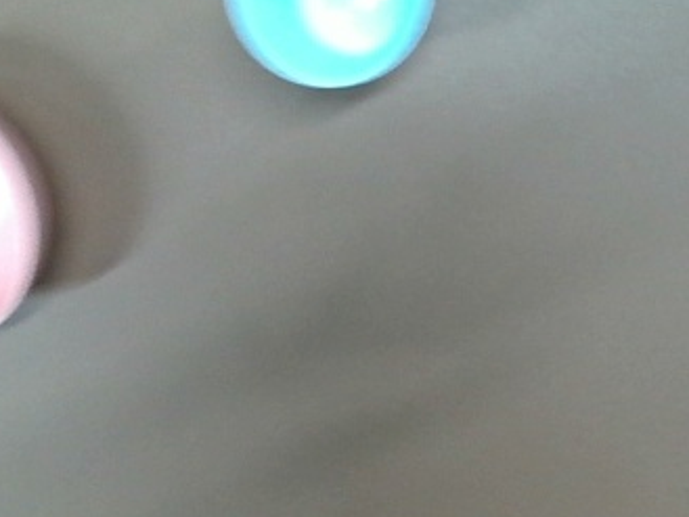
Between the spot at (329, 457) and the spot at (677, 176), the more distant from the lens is the spot at (329, 457).
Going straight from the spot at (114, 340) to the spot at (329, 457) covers 13.8 cm.
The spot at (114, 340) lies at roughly 46.0 cm from the camera.
